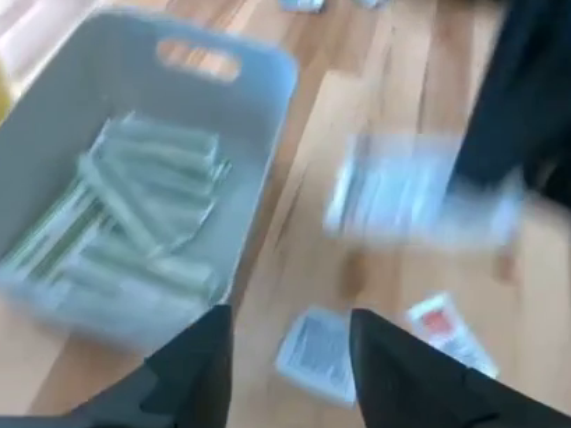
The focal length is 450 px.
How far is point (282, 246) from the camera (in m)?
0.310
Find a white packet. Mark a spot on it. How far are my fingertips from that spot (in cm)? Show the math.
Where the fingertips would meet: pixel (300, 333), depth ~ 11.0 cm
White packet: pixel (313, 363), depth ~ 27.2 cm
Forward = object depth - fingertip depth = 27.2 - 11.0 = 16.2 cm
Right of the fingertips ~ 2.3 cm
Down from the fingertips ~ 4.7 cm
Distance = sqrt(forward**2 + right**2 + down**2) = sqrt(16.2**2 + 2.3**2 + 4.7**2) = 17.0 cm
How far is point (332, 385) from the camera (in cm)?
26.6
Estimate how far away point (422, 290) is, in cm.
30.7
